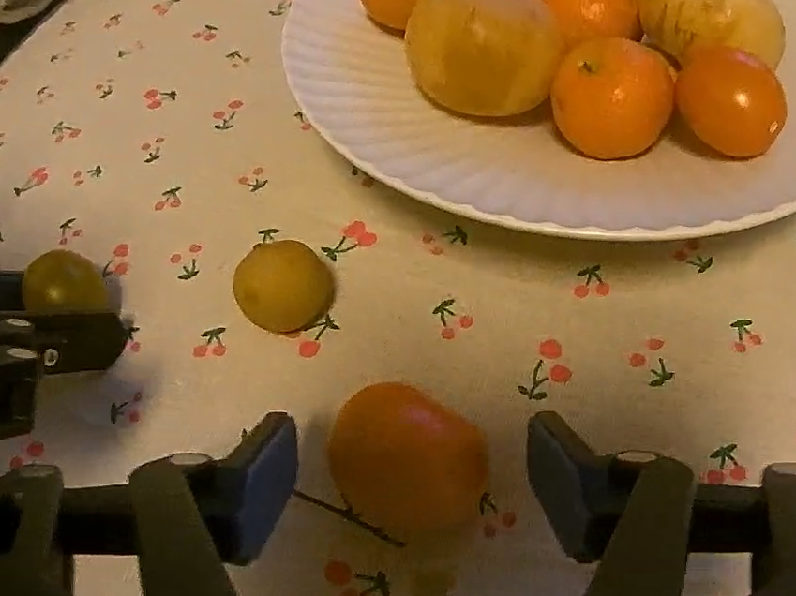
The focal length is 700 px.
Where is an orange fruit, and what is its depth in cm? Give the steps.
Location: (411, 453)
Endpoints: (333, 423), (479, 503)
Apparent size = √((479 - 333)² + (503 - 423)²) = 166 px
Actual size ≈ 3.8 cm
Distance = focal length · actual size / apparent size = 700 · 3.8 / 166 = 16.0 cm
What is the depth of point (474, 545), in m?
0.162
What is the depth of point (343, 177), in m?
0.240
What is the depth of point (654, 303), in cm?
19.5
